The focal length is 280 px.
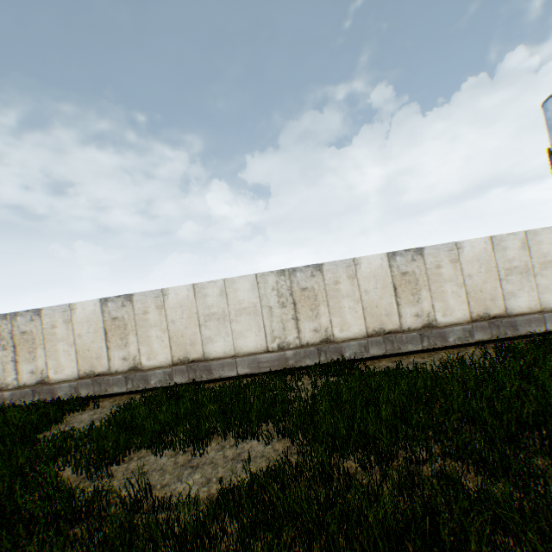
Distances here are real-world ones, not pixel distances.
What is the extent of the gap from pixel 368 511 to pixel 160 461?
14.0 feet

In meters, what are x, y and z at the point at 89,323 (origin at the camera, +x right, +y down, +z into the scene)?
(-7.20, 1.81, 10.65)

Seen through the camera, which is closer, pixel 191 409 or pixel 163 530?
pixel 163 530

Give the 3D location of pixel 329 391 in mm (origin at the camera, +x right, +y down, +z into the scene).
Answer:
(1437, 3119, 7477)

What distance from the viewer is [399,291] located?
395 inches

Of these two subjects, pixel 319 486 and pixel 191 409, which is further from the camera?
pixel 191 409

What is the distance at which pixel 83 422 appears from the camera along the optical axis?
8.42 meters

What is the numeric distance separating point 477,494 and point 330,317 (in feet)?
23.0

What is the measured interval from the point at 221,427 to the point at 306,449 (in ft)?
7.34

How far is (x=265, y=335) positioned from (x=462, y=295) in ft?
23.9

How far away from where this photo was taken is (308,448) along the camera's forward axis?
526 cm

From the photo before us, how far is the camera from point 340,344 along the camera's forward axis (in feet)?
33.0

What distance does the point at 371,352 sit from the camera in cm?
997

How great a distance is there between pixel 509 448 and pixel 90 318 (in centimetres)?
1254

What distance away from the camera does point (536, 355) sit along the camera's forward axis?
7059mm

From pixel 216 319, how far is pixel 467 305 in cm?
913

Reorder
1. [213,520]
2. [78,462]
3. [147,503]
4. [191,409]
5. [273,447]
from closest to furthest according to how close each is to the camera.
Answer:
1. [213,520]
2. [147,503]
3. [273,447]
4. [78,462]
5. [191,409]

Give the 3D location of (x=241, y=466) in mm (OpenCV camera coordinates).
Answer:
(-637, 3467, 5031)

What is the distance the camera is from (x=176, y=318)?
1046cm

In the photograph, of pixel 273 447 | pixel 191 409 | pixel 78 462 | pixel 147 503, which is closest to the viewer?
pixel 147 503

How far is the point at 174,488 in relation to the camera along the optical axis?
15.4 ft

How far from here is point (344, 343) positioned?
32.9 ft

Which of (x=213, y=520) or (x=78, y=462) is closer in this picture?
(x=213, y=520)
